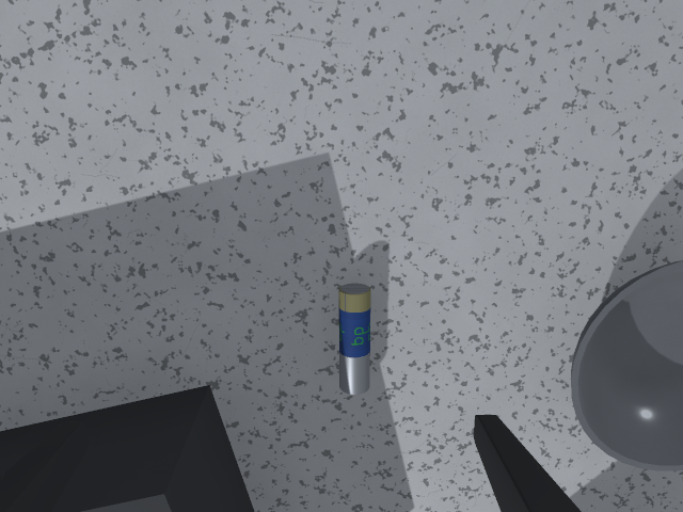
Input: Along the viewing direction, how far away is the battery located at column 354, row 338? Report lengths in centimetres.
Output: Roughly 23.5 centimetres
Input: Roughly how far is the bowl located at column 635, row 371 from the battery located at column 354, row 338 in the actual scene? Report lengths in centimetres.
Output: Roughly 13.8 centimetres
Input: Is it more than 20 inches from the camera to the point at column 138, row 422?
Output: Nope
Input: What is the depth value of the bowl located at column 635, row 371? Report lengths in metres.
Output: Roughly 0.254 metres
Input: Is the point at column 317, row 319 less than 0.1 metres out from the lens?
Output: Nope
